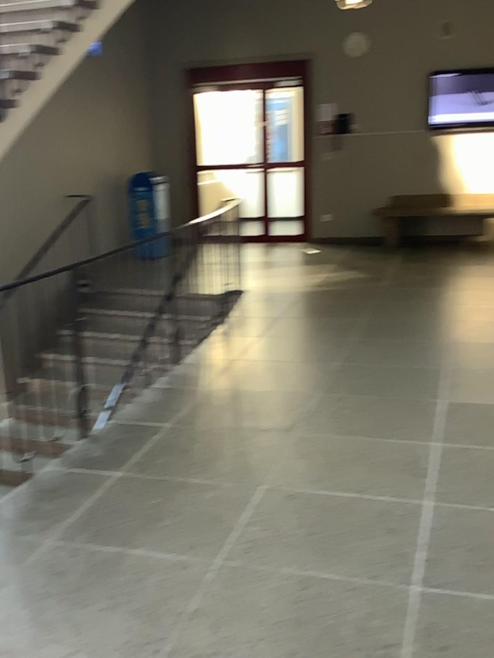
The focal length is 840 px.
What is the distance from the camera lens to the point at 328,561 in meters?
3.02

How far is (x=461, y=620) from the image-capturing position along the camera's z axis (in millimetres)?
2639

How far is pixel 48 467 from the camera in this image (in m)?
3.87

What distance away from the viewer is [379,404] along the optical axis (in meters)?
4.72

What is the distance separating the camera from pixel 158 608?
8.96 feet

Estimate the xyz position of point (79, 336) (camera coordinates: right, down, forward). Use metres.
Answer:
(-0.93, 0.04, 4.64)

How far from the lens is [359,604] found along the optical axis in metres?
2.74

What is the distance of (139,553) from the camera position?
3100mm

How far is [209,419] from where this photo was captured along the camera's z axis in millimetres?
4524

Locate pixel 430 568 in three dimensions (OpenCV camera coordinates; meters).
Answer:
(0.64, 0.84, 2.95)

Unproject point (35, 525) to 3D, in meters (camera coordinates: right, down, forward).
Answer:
(-0.85, 0.79, 3.33)

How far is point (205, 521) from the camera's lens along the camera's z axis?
11.0ft
